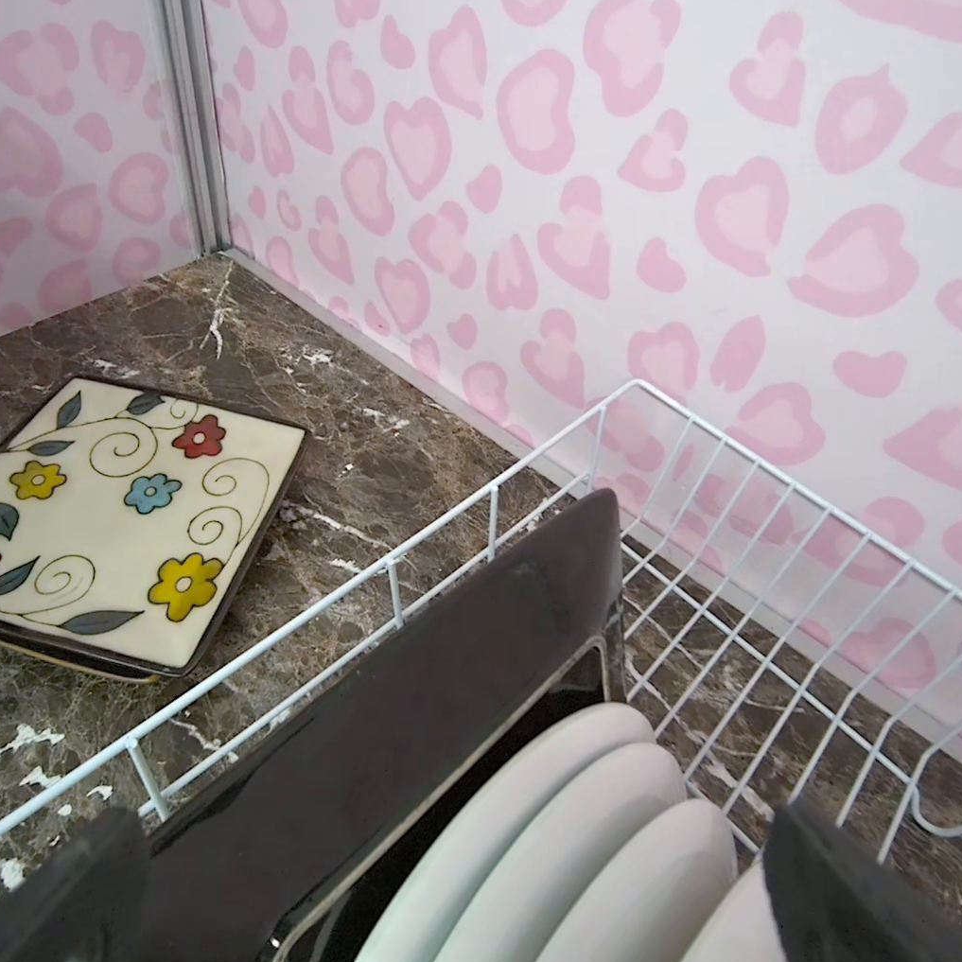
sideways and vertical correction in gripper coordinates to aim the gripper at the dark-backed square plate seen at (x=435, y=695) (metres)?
Left 0.006 m / down 0.052 m
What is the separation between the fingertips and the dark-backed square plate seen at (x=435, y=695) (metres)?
Approximately 0.097 m
